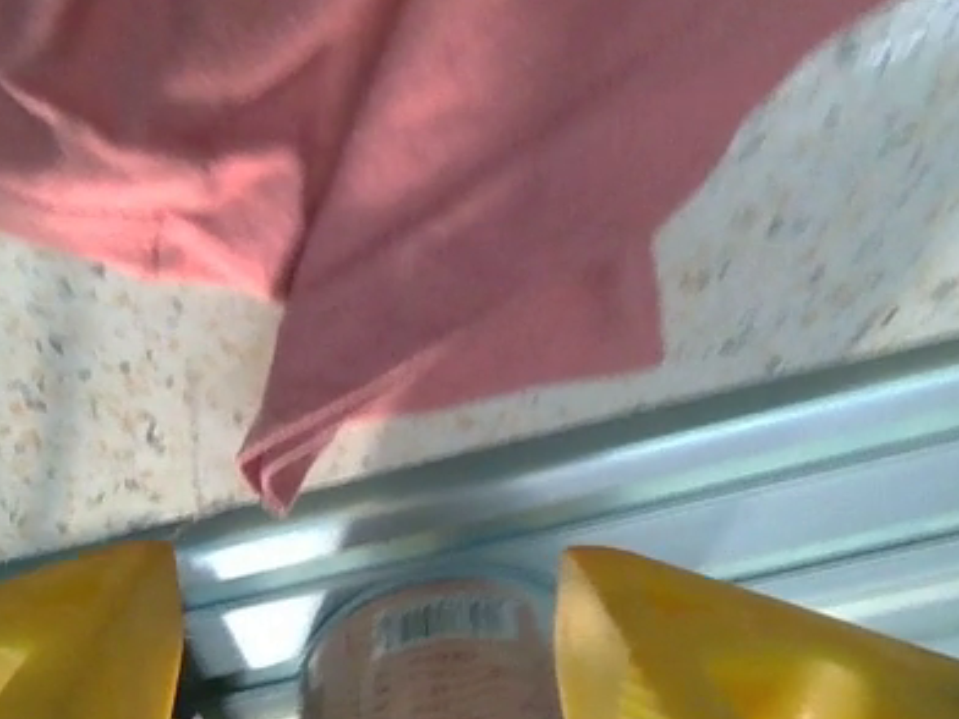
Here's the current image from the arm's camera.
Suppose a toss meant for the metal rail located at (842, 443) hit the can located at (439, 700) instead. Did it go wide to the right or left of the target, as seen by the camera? left
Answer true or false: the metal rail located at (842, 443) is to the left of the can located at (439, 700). false
